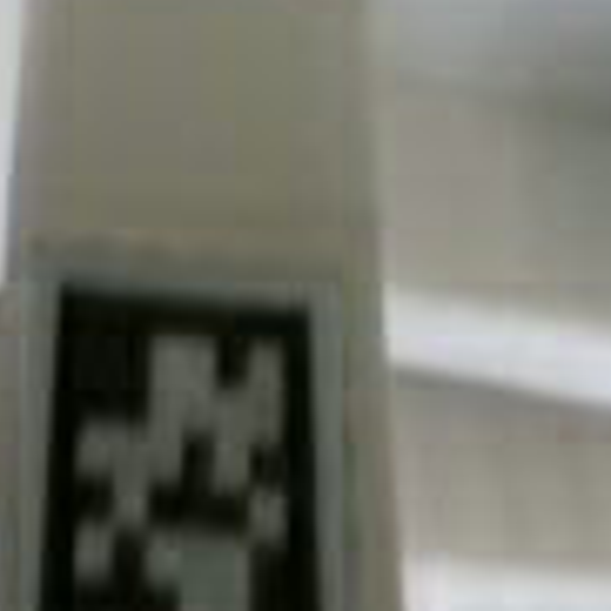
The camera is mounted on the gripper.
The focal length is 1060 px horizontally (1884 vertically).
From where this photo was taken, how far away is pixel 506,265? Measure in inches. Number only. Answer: 5.5
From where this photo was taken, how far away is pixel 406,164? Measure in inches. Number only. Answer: 5.6
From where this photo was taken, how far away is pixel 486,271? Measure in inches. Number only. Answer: 5.5
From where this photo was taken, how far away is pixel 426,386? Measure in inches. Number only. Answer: 6.4
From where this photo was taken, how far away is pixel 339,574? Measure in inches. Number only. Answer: 3.0
